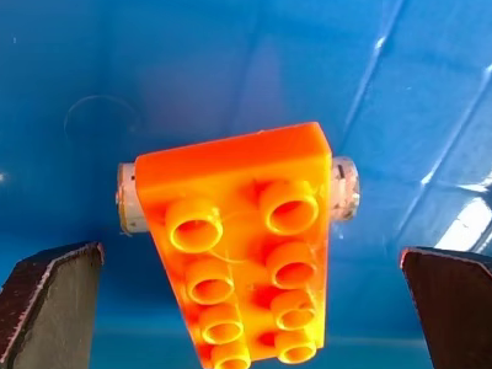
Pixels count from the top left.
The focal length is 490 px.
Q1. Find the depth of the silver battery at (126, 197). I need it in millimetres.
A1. 88mm.

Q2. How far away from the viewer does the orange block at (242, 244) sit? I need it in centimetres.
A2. 9.3cm.

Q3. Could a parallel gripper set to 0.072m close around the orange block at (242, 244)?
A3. Yes.

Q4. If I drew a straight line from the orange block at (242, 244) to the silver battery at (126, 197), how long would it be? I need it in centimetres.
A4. 2.3cm.

